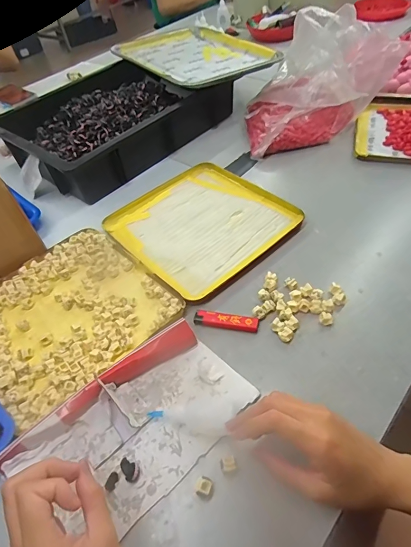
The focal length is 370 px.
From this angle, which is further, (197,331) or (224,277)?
(224,277)

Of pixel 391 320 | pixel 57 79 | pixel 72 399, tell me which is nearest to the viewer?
pixel 72 399

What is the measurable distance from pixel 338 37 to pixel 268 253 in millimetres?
444

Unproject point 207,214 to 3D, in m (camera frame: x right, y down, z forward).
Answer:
(0.003, -0.096, 0.600)

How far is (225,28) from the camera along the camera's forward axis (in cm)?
121.5

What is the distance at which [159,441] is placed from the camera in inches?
14.56

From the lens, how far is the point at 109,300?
49.0 cm

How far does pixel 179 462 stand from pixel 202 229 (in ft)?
1.102

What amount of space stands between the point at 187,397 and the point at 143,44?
0.841 meters

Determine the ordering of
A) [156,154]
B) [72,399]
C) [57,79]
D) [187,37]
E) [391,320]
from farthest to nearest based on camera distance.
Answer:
[57,79] > [187,37] > [156,154] > [391,320] > [72,399]

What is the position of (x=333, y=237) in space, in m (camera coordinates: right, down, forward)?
(0.190, -0.054, 0.547)

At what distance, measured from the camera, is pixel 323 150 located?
68.7 cm

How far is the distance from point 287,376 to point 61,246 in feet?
1.244

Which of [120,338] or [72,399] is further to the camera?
[120,338]

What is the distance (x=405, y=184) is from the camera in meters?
0.598

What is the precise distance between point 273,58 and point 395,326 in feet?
2.052

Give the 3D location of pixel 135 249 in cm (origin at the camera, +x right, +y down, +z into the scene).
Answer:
(-10.4, -3.6, 54.7)

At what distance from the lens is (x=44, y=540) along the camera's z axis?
233mm

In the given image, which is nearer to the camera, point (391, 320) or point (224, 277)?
point (391, 320)

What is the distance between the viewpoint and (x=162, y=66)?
787mm

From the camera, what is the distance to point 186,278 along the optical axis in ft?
1.666

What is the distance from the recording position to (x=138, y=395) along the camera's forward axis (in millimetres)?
402

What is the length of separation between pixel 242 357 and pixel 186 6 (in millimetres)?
1539
